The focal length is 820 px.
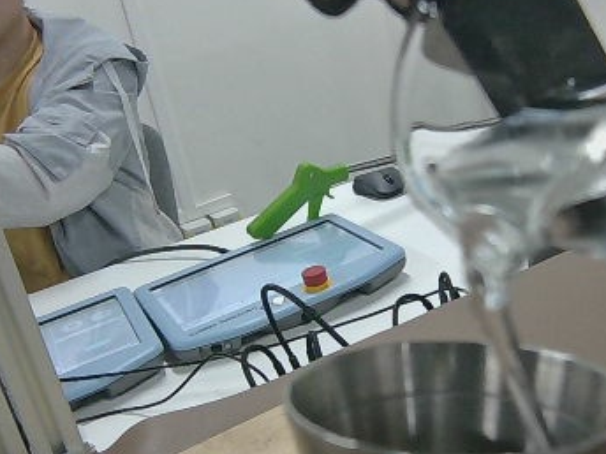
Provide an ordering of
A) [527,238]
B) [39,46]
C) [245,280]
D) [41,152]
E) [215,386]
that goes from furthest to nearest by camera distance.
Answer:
[39,46]
[41,152]
[245,280]
[215,386]
[527,238]

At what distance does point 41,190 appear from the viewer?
119.5 centimetres

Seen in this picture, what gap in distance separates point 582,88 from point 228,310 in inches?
33.68

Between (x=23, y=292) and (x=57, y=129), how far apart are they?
0.757m

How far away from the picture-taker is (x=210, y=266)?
1093 mm

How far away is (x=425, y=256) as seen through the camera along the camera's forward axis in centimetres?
103.3

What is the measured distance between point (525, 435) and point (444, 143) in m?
0.049

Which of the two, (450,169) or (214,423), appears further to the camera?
(214,423)

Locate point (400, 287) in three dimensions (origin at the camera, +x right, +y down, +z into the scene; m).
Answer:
(0.115, 0.072, 0.961)

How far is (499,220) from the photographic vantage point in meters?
0.115

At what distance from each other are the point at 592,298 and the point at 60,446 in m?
0.402

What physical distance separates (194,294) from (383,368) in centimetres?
89.6

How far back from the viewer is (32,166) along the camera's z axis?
1.196 meters

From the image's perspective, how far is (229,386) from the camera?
2.751ft

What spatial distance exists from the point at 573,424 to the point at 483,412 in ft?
0.053

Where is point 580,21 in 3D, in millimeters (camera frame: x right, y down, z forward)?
(38, -28, 111)

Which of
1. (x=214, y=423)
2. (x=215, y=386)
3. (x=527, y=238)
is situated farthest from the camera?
(x=215, y=386)

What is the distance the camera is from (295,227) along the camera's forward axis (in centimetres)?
114.3

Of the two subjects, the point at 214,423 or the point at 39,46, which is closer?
the point at 214,423

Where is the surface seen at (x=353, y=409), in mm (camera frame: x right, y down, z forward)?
(8, 29, 131)

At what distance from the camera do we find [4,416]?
525 mm

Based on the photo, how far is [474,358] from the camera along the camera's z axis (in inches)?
5.29

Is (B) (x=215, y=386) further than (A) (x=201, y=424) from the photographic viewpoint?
Yes
